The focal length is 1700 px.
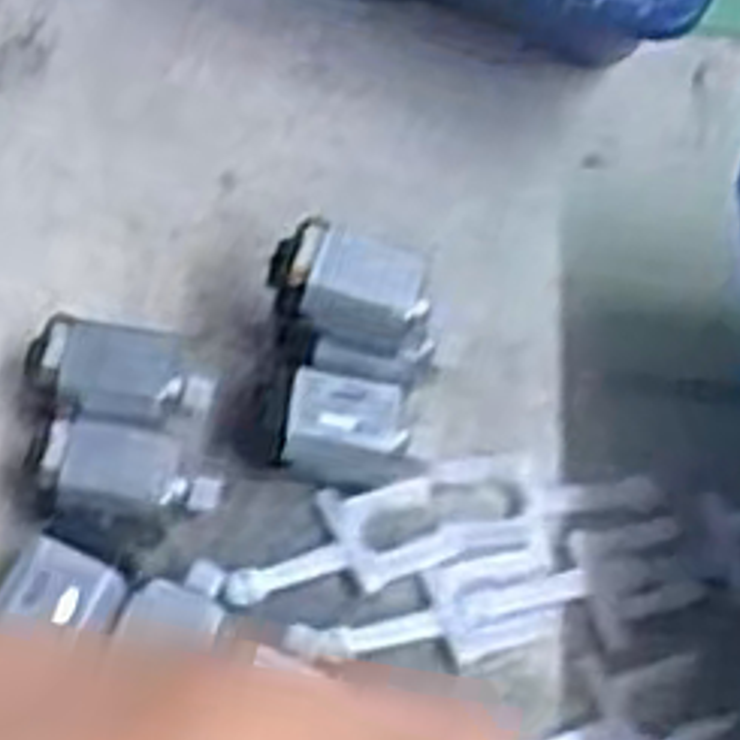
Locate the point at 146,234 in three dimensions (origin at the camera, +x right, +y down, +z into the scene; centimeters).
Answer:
(-4.5, -2.7, 34.2)

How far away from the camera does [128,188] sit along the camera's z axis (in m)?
0.347

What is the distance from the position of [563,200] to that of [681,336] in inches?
1.50

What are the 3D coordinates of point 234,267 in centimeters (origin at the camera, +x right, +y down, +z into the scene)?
(-2.7, -2.0, 33.7)

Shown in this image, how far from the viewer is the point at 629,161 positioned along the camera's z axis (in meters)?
0.364

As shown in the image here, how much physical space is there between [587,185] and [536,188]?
0.012 metres

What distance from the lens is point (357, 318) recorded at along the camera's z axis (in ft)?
1.002

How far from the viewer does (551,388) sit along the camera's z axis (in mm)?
331

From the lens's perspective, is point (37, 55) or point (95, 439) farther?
point (37, 55)

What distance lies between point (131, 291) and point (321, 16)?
0.083 metres

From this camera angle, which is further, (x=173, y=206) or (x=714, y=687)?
(x=173, y=206)

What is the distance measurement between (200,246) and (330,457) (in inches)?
2.30

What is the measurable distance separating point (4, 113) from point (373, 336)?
102mm

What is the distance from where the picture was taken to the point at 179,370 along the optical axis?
313 millimetres

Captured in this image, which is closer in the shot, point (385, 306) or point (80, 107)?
point (385, 306)

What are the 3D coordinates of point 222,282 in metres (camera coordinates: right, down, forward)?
(-0.029, -0.017, 0.336)

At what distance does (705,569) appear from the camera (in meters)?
0.310

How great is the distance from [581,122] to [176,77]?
8.7 centimetres

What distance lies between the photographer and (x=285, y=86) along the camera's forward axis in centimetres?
36.2

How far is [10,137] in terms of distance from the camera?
349mm

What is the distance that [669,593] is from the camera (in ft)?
1.008
